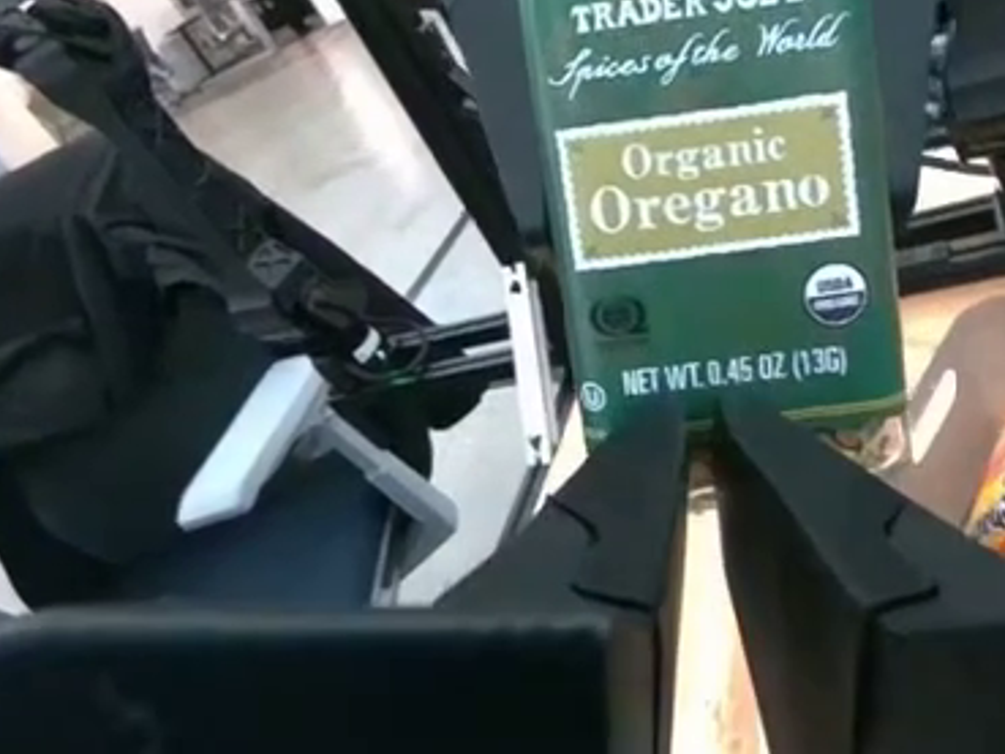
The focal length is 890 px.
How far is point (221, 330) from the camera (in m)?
1.17
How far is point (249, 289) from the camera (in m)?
0.80
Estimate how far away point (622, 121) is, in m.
0.10
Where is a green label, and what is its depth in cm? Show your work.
Pixel: (695, 6)
Edge pixels: (551, 188), (882, 150)
Size in pixels = √((882 - 551)² + (188 - 150)²) = 333 px
Actual size ≈ 4.0 cm
Depth = focal length · actual size / size in pixels = 890 · 4.0 / 333 = 10.7 cm
